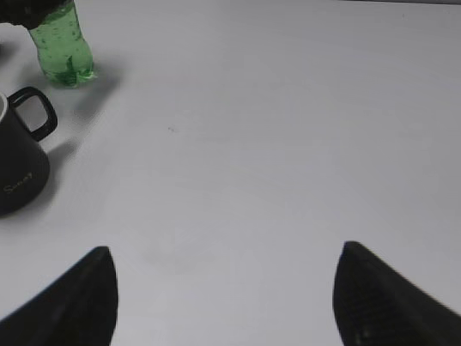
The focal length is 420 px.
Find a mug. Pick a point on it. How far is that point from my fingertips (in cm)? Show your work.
Where the fingertips would meet: pixel (227, 278), depth ~ 12.1 cm
Mug: pixel (2, 162), depth ~ 35.1 cm
Ahead = object depth - fingertip depth = 35.1 - 12.1 = 23.0 cm
Right of the fingertips ~ -18.9 cm
Down from the fingertips ~ -4.8 cm
Straight-line distance = sqrt(ahead**2 + right**2 + down**2) = sqrt(23.0**2 + (-18.9)**2 + (-4.8)**2) = 30.2 cm
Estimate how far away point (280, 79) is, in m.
0.52
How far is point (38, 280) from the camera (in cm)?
35.8
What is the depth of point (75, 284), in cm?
9.4
